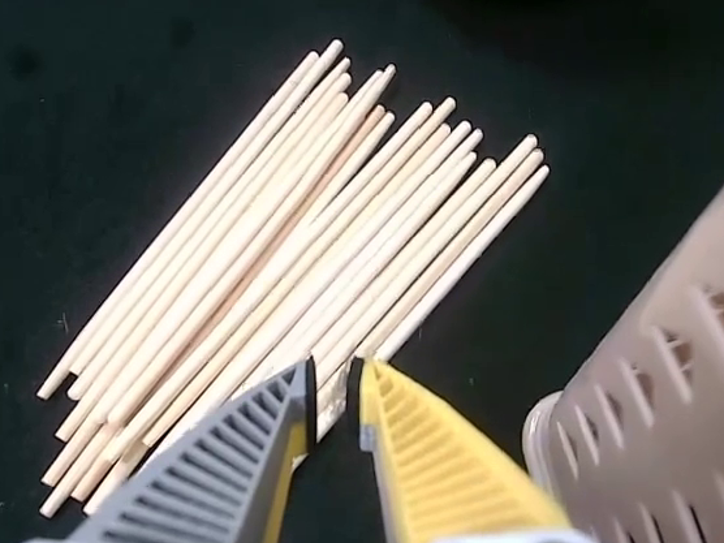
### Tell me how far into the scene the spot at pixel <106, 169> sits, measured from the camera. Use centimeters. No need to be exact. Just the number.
26

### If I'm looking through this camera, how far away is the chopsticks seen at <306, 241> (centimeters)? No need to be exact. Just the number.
23

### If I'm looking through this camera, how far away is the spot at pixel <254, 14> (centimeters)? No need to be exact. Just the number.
32

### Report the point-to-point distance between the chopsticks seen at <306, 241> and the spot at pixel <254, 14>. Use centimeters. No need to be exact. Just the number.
15

